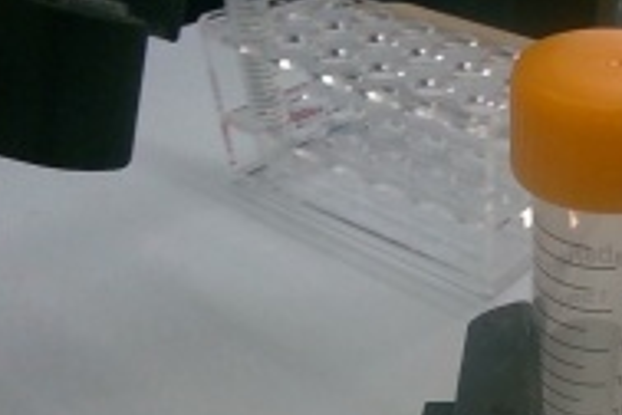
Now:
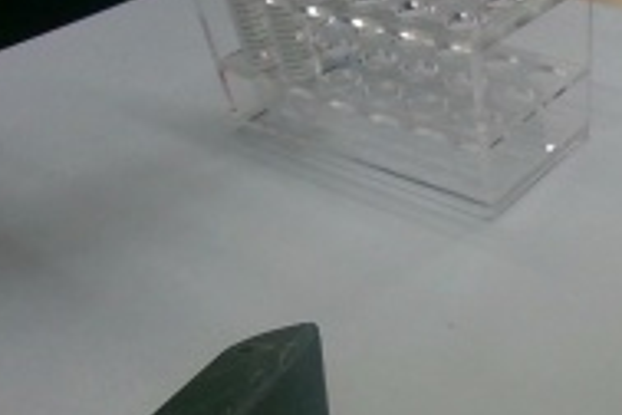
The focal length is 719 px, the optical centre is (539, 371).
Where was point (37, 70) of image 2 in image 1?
hidden
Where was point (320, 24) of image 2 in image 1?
[330, 89]
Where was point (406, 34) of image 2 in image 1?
[422, 112]
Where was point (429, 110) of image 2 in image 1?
[436, 185]
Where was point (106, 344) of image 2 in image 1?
[78, 398]
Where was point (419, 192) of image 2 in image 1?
[416, 263]
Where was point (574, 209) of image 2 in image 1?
hidden
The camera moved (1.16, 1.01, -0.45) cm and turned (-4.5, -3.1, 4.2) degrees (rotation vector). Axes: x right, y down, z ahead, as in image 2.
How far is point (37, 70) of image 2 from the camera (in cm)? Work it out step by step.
Same point in image 1: hidden, so can't triangulate
Depth ≈ 40.0 cm
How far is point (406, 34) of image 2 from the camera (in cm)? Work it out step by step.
Same point in image 1: (422, 112)
Lens distortion: small
Corrected for the turn = (422, 112) rotated by (4.5, 3.1, -4.2) degrees = (437, 57)
Disparity in x = 437 − 406 = 31 px
Pixels from centre = 437 − 539 = -102 px
Depth = (focal length × move right − pixels from centre × move ahead) ÷ disparity = (719 × 1.16 − (-102) × (-0.45)) ÷ 31 = (834.04 − 45.9) ÷ 31 = 788.14 ÷ 31 = 25.4 cm
